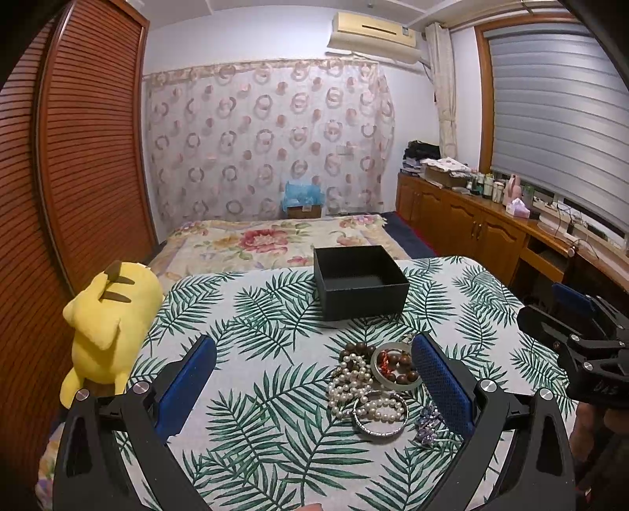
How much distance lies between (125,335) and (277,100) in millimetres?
2060

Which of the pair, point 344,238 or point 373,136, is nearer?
point 344,238

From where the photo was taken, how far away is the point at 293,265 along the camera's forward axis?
40.99 inches

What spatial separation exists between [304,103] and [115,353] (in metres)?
2.17

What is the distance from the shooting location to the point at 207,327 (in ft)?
1.08

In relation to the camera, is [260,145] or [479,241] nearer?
[479,241]

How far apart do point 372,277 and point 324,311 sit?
14.5 cm

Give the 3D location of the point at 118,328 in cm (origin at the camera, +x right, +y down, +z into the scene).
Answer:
(-46.1, 14.3, 41.7)

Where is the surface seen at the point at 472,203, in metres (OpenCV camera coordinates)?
(1.066, -0.435, 1.339)

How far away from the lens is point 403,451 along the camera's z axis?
17.6 centimetres

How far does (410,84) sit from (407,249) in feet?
6.15

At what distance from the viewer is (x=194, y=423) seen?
0.647ft

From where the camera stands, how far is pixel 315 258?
1.340ft

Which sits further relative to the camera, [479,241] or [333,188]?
[333,188]

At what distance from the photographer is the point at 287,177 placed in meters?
2.08

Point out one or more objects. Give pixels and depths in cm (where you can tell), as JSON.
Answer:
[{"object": "floral cover", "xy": [275, 240], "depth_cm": 128.0}, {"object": "leaf-print tablecloth", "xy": [256, 393], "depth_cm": 24.2}, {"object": "yellow plush toy", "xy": [106, 322]}, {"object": "silver bangle", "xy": [379, 417]}]

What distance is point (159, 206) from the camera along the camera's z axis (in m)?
1.91

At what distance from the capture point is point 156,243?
1198 millimetres
